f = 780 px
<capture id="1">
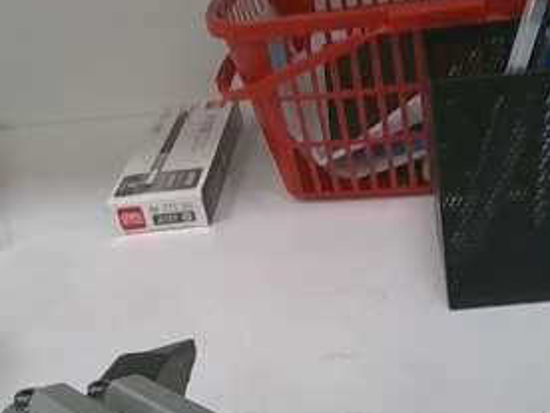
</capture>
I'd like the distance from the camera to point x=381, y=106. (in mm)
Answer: 404
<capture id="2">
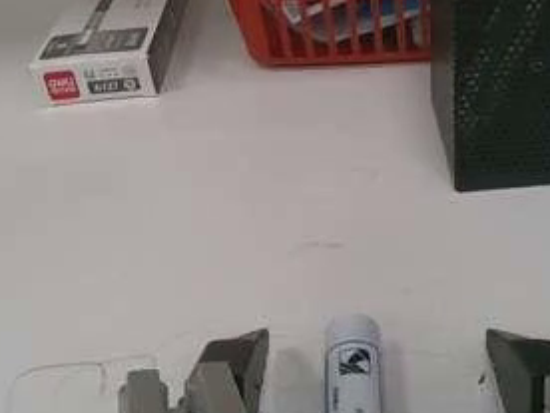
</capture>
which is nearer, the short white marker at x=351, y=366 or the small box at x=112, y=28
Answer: short white marker
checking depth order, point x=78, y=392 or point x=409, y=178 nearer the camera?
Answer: point x=78, y=392
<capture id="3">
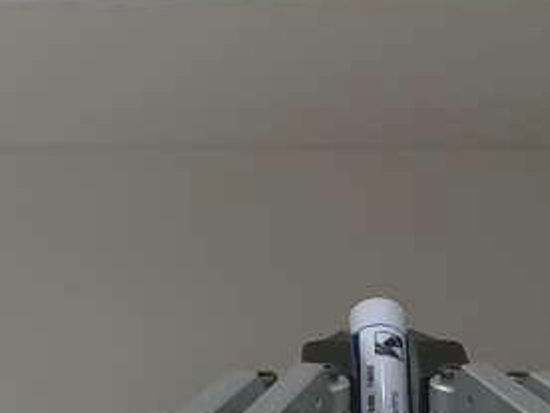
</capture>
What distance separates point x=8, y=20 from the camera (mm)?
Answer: 244
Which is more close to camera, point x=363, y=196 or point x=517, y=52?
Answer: point x=517, y=52
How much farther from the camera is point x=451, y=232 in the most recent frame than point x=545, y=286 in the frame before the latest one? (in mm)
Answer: 189
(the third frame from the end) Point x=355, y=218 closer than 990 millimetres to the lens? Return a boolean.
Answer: True
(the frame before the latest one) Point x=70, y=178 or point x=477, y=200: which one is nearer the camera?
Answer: point x=477, y=200
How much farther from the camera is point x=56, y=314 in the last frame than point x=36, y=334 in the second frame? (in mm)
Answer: 203
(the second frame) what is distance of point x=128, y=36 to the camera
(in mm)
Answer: 387
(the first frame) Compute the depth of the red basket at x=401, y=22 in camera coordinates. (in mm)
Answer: 361
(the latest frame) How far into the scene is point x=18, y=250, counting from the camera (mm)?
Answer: 472
